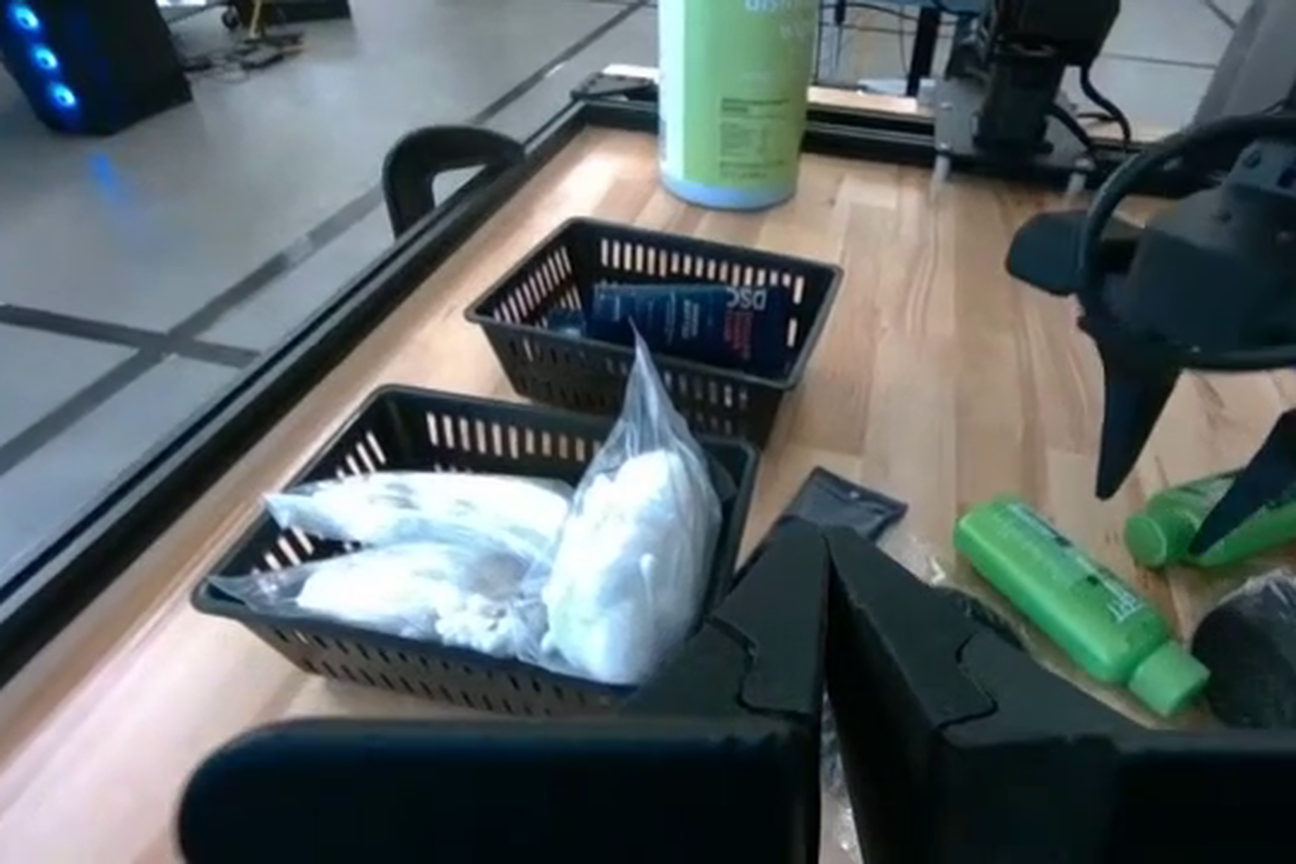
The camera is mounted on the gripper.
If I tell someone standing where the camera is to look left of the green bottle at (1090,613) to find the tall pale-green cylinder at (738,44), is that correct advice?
yes

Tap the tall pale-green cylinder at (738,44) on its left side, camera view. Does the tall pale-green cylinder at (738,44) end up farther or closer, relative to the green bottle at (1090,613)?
closer

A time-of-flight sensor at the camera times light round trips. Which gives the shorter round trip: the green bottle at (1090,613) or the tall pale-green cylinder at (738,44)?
the green bottle

